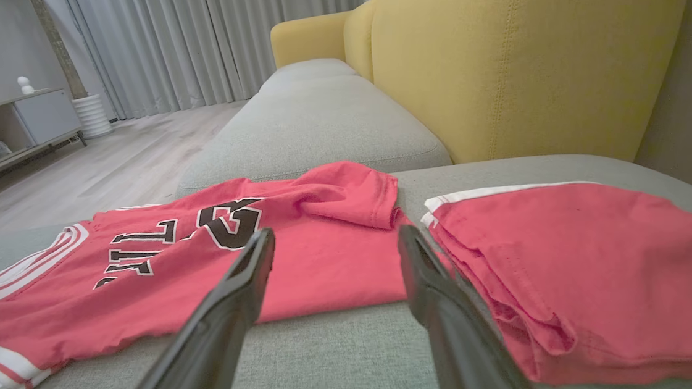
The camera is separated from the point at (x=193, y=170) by 0.605 m.
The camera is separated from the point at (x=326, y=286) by 0.213 m.
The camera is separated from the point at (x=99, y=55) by 3.059 m.
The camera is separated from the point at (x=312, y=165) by 0.568 m.
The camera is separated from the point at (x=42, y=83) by 2.434 m.
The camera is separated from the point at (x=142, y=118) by 3.221 m.
